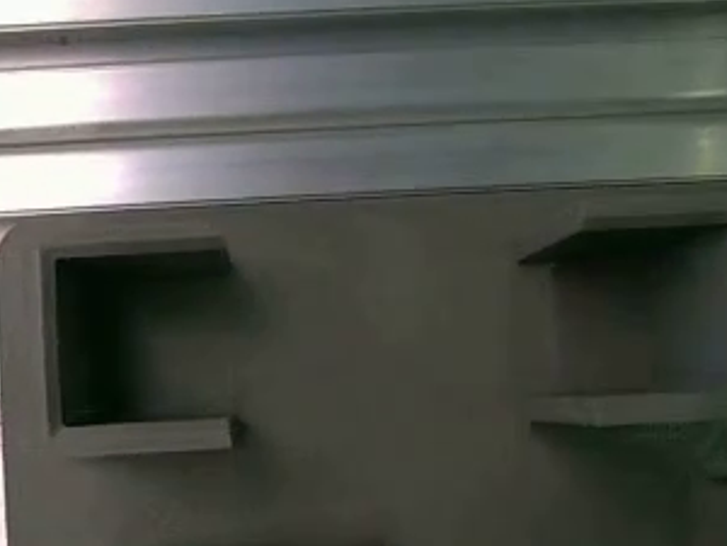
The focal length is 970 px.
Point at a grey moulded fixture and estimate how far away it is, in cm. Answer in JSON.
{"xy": [660, 285], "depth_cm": 19.3}
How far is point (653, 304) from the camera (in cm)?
19.7
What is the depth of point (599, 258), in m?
0.193
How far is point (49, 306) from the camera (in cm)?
16.0
